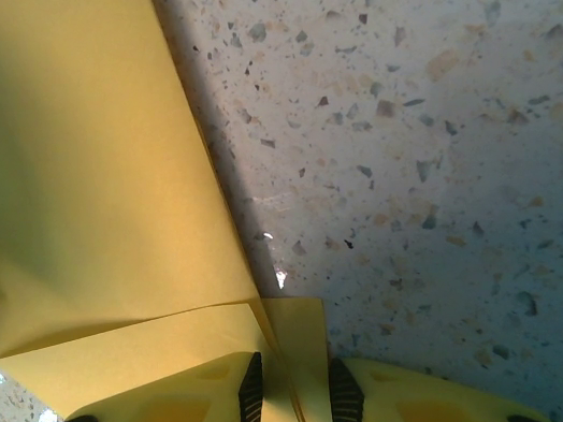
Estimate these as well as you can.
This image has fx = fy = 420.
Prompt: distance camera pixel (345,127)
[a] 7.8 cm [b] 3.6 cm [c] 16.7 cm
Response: a

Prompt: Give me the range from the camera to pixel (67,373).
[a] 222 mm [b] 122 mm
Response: b

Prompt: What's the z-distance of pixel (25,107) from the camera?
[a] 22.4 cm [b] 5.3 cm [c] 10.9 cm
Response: c

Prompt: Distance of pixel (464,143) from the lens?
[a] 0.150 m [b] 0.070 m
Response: b

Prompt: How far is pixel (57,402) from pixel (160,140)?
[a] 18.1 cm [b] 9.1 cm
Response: b

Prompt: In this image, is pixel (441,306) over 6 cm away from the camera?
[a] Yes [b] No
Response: a

